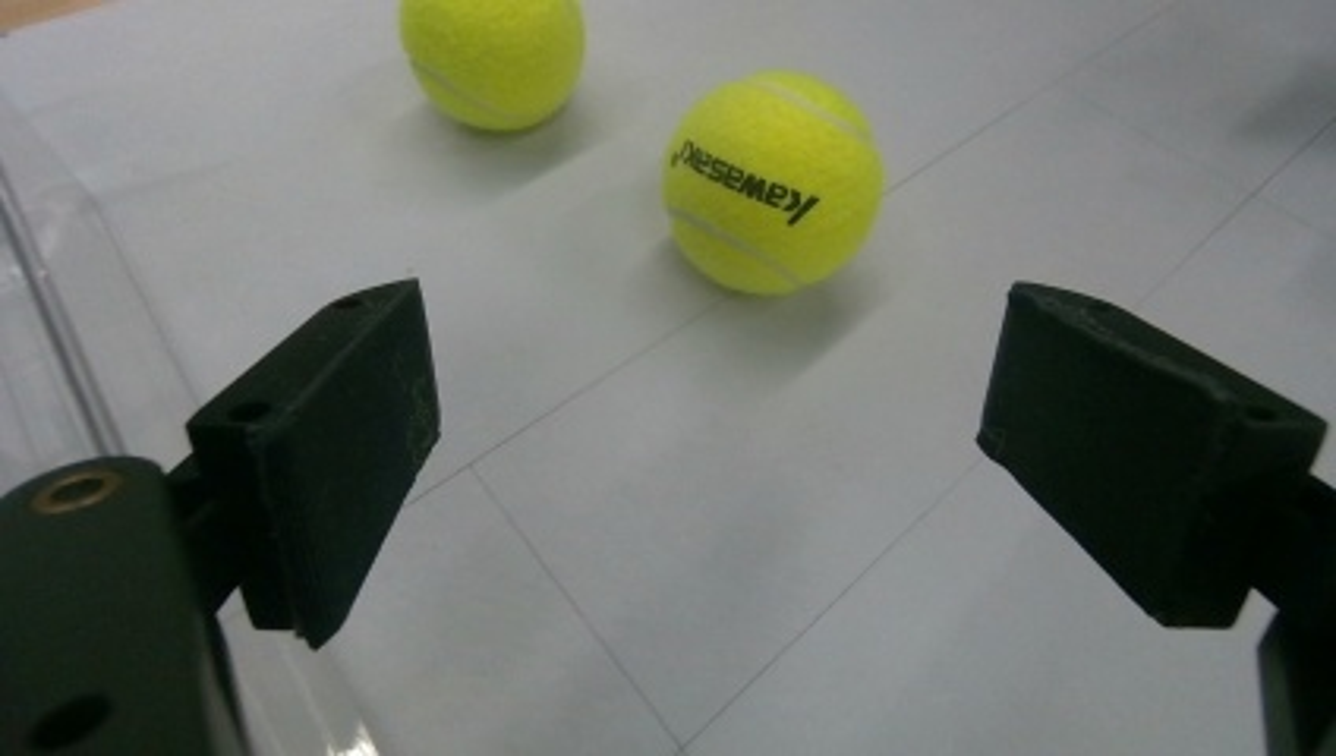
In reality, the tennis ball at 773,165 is 62 millimetres wide.
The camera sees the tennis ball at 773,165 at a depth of 182 millimetres.
